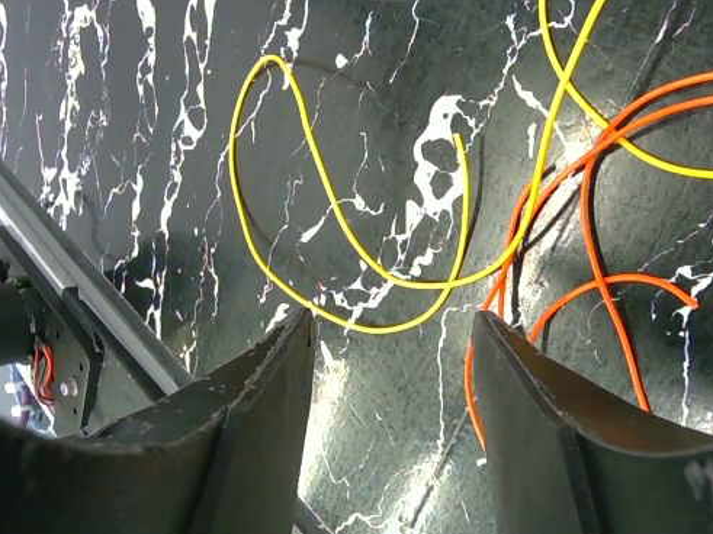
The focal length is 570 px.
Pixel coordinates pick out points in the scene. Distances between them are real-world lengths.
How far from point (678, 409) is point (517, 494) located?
3.56 inches

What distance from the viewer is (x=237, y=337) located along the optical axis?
0.983ft

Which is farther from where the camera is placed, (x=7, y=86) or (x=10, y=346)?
(x=7, y=86)

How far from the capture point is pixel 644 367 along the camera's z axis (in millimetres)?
163

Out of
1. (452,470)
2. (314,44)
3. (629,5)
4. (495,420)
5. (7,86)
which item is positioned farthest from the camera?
(7,86)

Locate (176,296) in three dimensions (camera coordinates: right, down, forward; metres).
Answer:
(-0.103, 0.017, 0.335)

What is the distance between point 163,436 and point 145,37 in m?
0.309

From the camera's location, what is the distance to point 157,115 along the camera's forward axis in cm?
32.6

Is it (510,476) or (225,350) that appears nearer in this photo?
(510,476)

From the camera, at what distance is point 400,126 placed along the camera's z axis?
0.697 ft

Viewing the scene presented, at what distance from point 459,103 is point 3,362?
1.337 ft

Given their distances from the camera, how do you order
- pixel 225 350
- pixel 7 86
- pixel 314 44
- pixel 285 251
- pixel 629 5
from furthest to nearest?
pixel 7 86, pixel 225 350, pixel 285 251, pixel 314 44, pixel 629 5

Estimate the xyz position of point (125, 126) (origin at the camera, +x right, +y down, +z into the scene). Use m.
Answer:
(-0.140, -0.085, 0.352)

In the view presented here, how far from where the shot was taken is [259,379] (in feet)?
0.323

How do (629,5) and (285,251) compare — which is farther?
(285,251)

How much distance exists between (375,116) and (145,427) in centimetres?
16.8

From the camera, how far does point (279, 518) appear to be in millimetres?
107

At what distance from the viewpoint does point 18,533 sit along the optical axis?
0.136ft

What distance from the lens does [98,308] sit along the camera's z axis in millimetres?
413

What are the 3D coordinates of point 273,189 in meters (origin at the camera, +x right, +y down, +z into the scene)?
(-0.038, -0.036, 0.266)

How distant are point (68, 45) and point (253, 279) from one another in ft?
0.774

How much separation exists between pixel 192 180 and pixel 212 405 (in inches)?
9.52

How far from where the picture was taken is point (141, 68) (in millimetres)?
331
